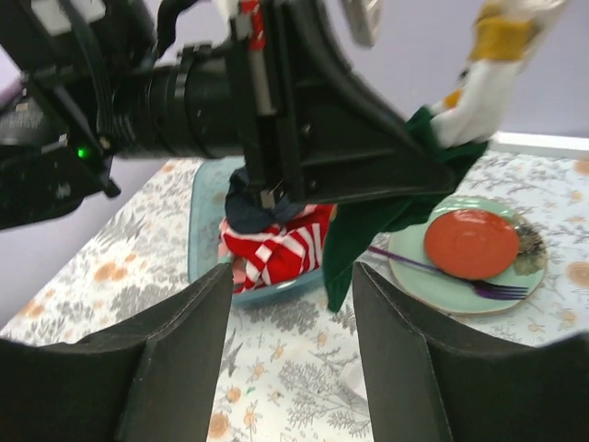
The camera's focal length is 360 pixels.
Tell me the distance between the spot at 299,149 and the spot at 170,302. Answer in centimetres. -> Close to 10.8 cm.
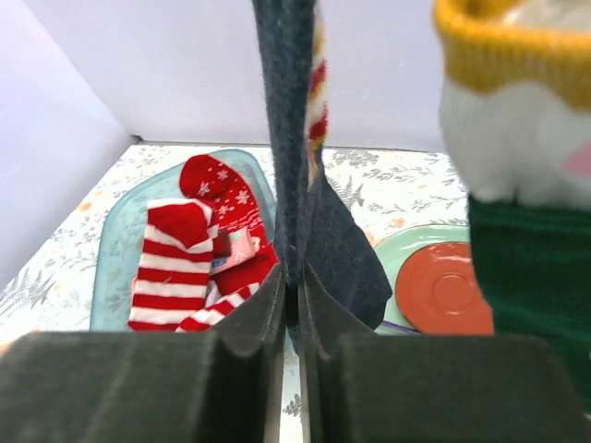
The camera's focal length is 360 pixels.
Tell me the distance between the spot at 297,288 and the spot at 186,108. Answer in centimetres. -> Close to 69.3 cm.
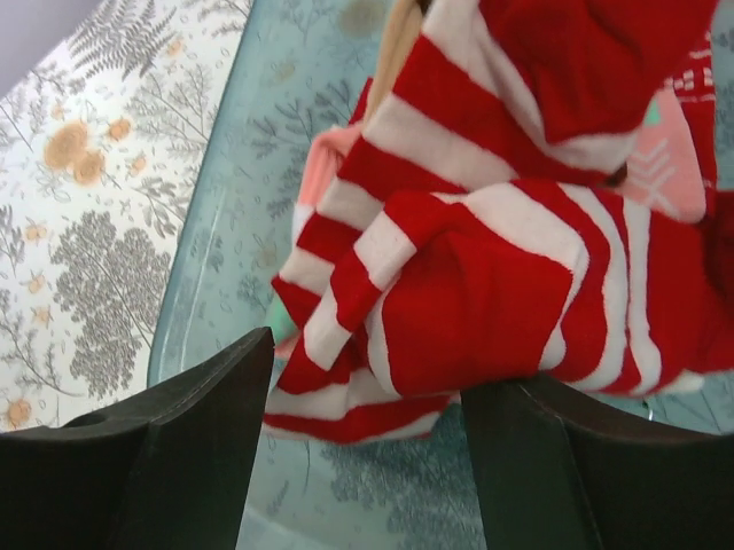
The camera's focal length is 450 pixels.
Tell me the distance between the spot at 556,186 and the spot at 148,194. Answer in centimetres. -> Close to 29.8 cm.
